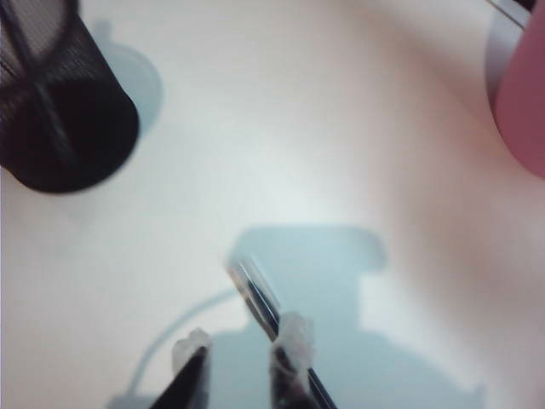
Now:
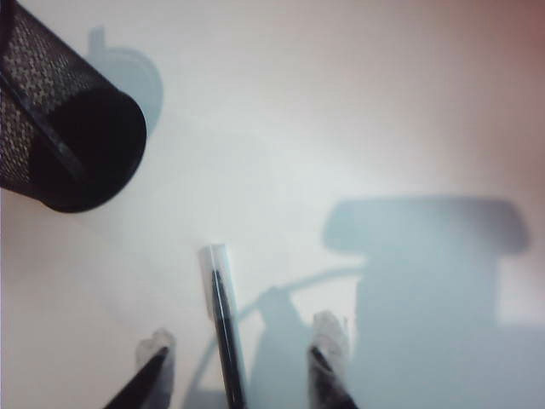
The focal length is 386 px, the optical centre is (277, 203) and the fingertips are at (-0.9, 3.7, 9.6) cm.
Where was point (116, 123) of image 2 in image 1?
[116, 121]
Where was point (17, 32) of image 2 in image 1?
[72, 31]
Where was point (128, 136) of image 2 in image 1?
[121, 136]
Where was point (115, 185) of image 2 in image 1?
[97, 175]
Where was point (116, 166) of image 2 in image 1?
[104, 159]
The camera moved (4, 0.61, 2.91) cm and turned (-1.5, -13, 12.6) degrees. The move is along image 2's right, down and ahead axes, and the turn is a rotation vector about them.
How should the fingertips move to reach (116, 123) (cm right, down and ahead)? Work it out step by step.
Match in image 1: (116, 121)
Lens distortion: small
With the camera's turn undone = (116, 121) rotated by (1.5, 13, -12.6) degrees = (197, 142)
Disparity in x = 197 − 116 = 81 px
Pixels from centre = 197 − 277 = -80 px
Depth = (focal length × move right − pixels from centre × move ahead) ÷ disparity = (386 × 4 − (-80) × 2.91) ÷ 81 = (1544 − (-232.8)) ÷ 81 = 1776.8 ÷ 81 = 21.9 cm
Right of the camera = (x − centre x) × depth ÷ focal length = (116 − 277) × 21.9 ÷ 386 = -9.1 cm
Down from the camera = (y − centre y) × depth ÷ focal length = (123 − 203) × 21.9 ÷ 386 = -4.5 cm
From the fingertips = (right, down, depth) − fingertips = (-9.1, -4.5, 21.9) − (-0.9, 3.7, 9.6) = (-8.2, -8.2, 12.3) cm
Between the fingers? no
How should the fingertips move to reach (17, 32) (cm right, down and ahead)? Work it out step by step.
Match in image 1: (72, 31)
Lens distortion: small
With the camera's turn undone = (72, 31) rotated by (1.5, 13, -12.6) degrees = (142, 72)
Disparity in x = 142 − 17 = 125 px
Pixels from centre = 142 − 277 = -135 px
Depth = (focal length × move right − pixels from centre × move ahead) ÷ disparity = (386 × 4 − (-135) × 2.91) ÷ 125 = (1544 − (-392.85)) ÷ 125 = 1936.85 ÷ 125 = 15.5 cm
Right of the camera = (x − centre x) × depth ÷ focal length = (17 − 277) × 15.5 ÷ 386 = -10.4 cm
Down from the camera = (y − centre y) × depth ÷ focal length = (32 − 203) × 15.5 ÷ 386 = -6.9 cm
From the fingertips = (right, down, depth) − fingertips = (-10.4, -6.9, 15.5) − (-0.9, 3.7, 9.6) = (-9.5, -10.6, 5.9) cm
Between the fingers? no
